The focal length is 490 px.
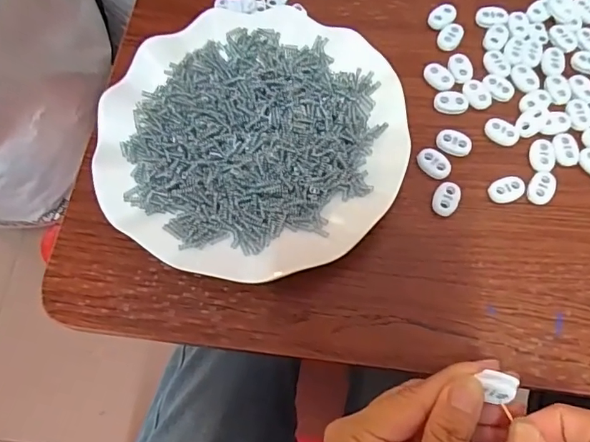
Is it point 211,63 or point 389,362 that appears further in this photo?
point 211,63

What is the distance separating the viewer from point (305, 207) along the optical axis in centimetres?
29.0

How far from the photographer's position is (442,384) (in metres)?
0.228

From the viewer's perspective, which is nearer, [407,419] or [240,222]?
[407,419]

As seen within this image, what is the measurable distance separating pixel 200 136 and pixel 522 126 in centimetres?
20.8

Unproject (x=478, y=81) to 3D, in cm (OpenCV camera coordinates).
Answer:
(12.5, -9.4, 32.9)

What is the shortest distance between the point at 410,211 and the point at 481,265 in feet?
0.175

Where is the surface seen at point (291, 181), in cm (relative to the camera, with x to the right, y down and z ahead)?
(-0.2, -2.4, 29.5)

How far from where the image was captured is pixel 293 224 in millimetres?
286

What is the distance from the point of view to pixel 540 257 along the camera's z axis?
28.8 centimetres

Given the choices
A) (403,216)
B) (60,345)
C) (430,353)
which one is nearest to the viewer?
(430,353)

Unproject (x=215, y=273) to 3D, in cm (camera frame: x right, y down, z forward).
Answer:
(-4.4, 3.0, 27.2)

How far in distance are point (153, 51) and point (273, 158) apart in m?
0.112

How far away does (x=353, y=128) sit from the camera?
30.5 centimetres

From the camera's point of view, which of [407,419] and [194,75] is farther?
[194,75]

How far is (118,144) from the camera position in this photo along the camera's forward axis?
1.000 feet

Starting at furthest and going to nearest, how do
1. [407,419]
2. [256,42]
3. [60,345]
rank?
[60,345] > [256,42] > [407,419]

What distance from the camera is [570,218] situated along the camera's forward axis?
29.6 centimetres

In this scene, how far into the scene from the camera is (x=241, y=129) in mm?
310

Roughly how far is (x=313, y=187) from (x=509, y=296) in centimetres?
13.3

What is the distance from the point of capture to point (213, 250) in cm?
27.9

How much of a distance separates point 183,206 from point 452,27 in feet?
0.747

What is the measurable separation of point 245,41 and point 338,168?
0.371ft
